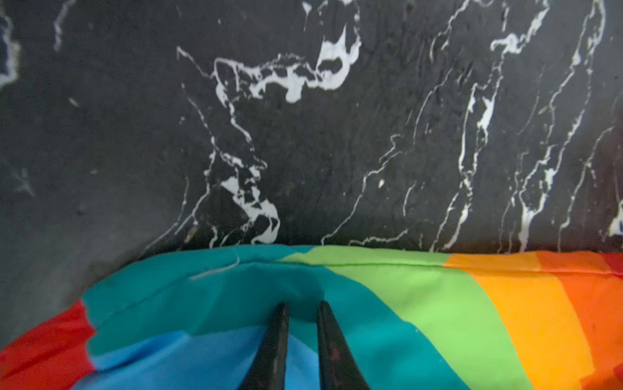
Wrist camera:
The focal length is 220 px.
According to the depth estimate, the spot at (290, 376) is 8.8 cm from the camera.
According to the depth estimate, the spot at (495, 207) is 12.7 cm from the camera.
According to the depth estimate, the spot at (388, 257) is 10.3 cm from the camera.
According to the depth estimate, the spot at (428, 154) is 11.1 cm from the camera.
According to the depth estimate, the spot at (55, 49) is 7.0 cm from the camera.
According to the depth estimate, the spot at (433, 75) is 10.8 cm from the camera.
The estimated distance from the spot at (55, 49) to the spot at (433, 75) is 14.9 cm.
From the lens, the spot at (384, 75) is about 10.1 cm away.
